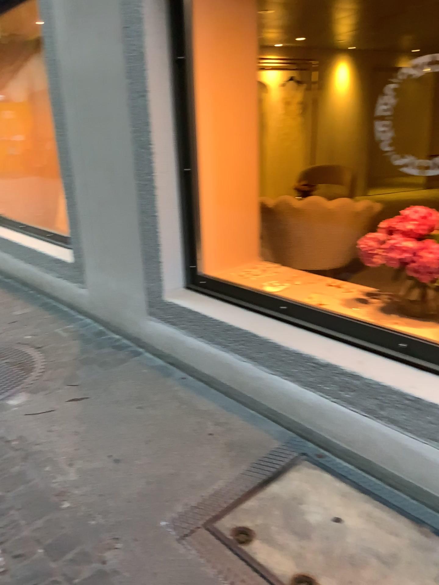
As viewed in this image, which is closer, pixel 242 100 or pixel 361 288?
pixel 361 288

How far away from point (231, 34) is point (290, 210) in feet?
4.05

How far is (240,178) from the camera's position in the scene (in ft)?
8.34

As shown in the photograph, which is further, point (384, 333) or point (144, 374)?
point (144, 374)

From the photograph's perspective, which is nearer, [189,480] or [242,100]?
[189,480]

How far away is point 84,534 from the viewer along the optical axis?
59.0 inches

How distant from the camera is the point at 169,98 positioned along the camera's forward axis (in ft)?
7.27

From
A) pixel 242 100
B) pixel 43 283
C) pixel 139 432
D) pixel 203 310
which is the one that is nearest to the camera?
pixel 139 432

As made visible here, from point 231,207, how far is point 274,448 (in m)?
1.24

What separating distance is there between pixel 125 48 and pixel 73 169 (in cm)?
84

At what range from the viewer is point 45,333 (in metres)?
2.96

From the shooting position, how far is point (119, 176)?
8.08ft

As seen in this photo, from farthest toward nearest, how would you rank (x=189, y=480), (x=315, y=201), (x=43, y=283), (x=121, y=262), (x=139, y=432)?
(x=43, y=283), (x=315, y=201), (x=121, y=262), (x=139, y=432), (x=189, y=480)

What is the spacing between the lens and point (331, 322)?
188cm

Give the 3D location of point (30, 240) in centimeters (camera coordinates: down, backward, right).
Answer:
(-35, -373, -145)

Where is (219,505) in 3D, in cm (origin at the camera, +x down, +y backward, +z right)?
(71, -158, 0)

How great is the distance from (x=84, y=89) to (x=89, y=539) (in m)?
2.07

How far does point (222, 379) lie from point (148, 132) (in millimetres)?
1176

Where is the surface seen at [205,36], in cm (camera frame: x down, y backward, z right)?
(-115, -224, -6)

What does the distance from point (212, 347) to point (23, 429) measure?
0.87 meters

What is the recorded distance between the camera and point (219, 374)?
7.23 feet

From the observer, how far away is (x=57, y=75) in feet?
8.75

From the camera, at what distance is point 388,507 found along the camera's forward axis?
5.07ft
